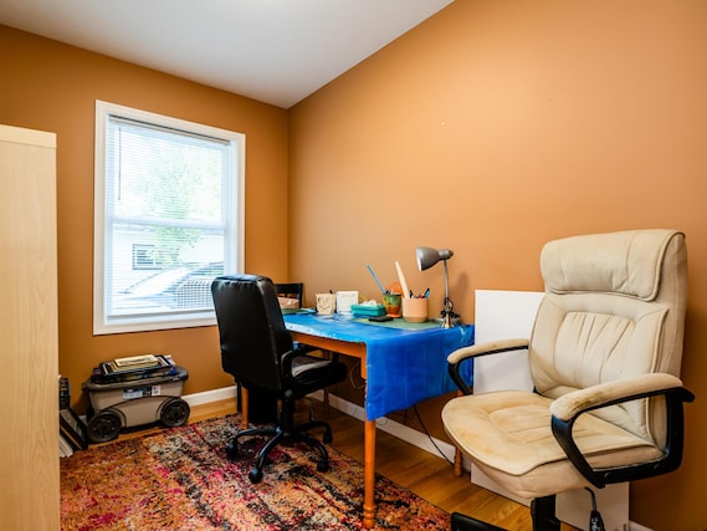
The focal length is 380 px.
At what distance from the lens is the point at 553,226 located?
1.79m

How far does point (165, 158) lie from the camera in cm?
294

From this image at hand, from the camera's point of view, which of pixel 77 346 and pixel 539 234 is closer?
pixel 539 234

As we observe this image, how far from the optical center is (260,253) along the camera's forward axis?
3.40 meters

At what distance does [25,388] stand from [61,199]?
186cm

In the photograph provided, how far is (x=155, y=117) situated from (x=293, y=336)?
2.03 meters

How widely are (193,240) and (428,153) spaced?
2002 millimetres

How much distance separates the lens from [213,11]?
2221 millimetres

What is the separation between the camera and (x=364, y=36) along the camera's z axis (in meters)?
2.51

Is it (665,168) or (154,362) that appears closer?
(665,168)

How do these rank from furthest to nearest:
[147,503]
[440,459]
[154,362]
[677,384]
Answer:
1. [154,362]
2. [440,459]
3. [147,503]
4. [677,384]

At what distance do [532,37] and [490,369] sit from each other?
1657 mm

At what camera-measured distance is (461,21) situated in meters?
2.16

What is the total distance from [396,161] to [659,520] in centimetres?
216

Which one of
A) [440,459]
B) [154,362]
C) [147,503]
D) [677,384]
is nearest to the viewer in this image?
[677,384]

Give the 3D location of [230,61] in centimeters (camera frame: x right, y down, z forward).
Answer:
(-92, -152, 277)

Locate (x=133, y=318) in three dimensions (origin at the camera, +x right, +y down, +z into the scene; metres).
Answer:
(-1.67, 0.41, 2.78)

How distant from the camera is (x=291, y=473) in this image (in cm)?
200

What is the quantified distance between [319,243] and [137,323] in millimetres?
1547

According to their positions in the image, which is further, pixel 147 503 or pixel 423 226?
pixel 423 226

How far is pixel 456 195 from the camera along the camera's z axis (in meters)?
2.19

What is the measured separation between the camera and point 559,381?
150 centimetres

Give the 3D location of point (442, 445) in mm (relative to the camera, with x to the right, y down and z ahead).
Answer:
(521, 1056, 2219)
